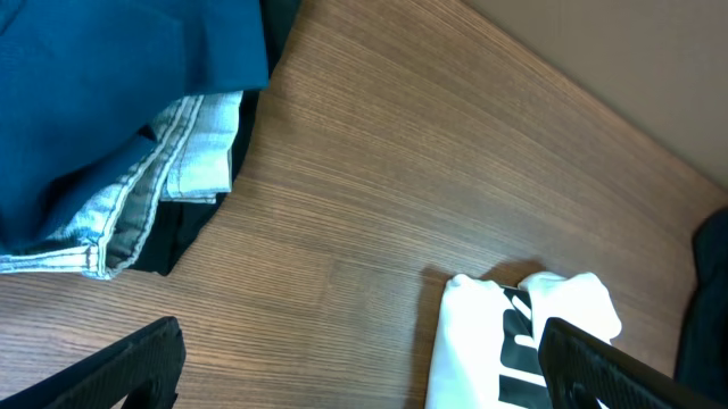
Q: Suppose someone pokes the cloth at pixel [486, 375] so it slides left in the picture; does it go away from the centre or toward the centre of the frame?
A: toward the centre
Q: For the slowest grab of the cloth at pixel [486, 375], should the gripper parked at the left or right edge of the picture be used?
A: left
